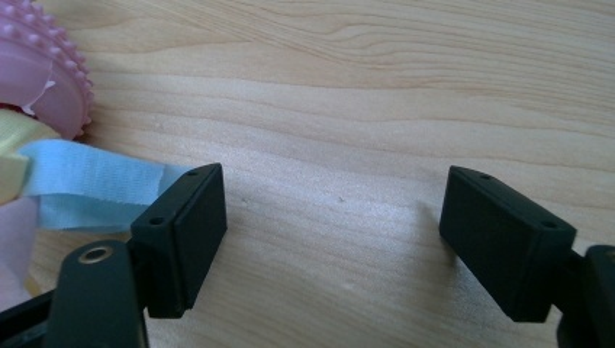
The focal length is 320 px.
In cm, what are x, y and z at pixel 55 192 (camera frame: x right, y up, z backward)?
(-5.4, -0.4, -6.7)

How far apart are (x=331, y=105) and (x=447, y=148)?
0.153 feet

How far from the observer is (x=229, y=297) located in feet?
0.31

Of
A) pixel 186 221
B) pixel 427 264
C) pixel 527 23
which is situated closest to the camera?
pixel 186 221

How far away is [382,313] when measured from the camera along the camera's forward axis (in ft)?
0.30

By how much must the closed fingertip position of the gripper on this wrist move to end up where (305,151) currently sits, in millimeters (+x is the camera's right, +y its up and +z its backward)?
(-9, 15, -3)

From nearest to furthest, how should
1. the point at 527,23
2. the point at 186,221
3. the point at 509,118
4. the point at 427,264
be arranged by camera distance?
the point at 186,221, the point at 427,264, the point at 509,118, the point at 527,23

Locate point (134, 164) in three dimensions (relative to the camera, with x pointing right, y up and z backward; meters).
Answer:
(-0.042, 0.002, -0.076)

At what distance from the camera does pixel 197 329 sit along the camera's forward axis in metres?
0.09

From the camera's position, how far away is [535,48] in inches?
5.44

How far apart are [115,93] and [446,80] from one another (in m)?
0.14

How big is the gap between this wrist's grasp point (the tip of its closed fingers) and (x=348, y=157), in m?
0.01

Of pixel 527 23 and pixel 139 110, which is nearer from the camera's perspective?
pixel 139 110

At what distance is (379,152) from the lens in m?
0.12

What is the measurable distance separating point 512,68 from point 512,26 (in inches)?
1.08

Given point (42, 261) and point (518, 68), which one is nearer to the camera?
point (42, 261)

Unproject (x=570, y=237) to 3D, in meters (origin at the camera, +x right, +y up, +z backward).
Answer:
(0.049, -0.012, -0.058)

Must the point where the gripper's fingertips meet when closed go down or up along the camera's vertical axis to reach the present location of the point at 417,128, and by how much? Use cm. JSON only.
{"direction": "up", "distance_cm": 2.4}

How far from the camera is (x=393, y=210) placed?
105 mm

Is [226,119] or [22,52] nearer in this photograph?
[22,52]

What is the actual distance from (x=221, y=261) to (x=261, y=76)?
0.251 ft

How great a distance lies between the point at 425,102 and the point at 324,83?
0.04m

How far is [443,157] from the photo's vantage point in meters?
0.11

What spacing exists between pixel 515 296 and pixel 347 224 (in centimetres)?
5.0

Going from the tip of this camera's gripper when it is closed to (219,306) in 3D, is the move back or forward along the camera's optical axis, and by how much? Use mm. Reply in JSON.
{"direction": "back", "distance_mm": 20}

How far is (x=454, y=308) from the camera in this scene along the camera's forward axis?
0.09m

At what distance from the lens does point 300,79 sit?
0.429 ft
